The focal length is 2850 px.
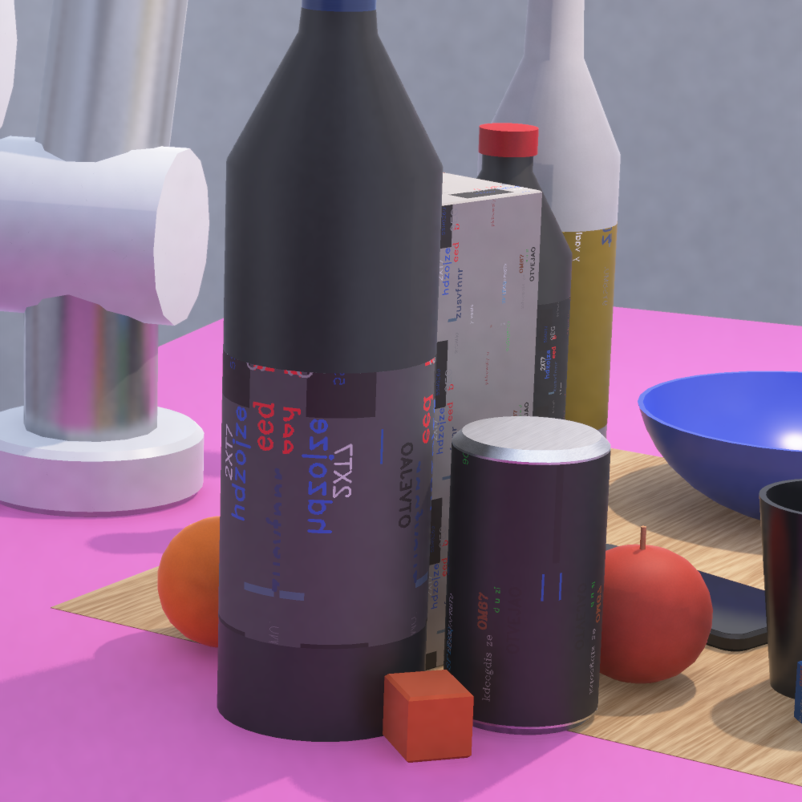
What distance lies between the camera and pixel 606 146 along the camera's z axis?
1.500m

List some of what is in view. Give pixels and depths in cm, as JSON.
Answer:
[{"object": "can", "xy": [527, 571], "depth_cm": 116.3}, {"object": "bottle", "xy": [327, 388], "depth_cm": 113.3}]

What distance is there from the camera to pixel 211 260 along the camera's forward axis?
3992 millimetres

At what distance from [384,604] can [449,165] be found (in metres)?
2.781

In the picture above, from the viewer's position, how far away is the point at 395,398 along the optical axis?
3.754 feet

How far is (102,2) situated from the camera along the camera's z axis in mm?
1484

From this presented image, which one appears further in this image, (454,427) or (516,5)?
(516,5)

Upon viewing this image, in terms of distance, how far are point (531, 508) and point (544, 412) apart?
0.954 feet

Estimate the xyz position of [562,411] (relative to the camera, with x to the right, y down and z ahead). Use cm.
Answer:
(8.3, 0.5, 145.9)

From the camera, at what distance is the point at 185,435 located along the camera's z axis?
4.968 feet

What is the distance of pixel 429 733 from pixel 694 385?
50.1 centimetres

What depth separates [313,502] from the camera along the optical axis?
1.144m

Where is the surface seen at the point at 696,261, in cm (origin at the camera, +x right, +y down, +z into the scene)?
(40.4, -19.1, 389.5)

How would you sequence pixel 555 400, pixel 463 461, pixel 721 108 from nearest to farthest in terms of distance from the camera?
pixel 463 461, pixel 555 400, pixel 721 108

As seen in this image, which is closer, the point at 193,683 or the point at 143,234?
the point at 193,683

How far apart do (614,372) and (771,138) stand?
204.9 centimetres

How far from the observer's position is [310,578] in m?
1.152

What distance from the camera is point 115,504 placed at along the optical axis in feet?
4.857
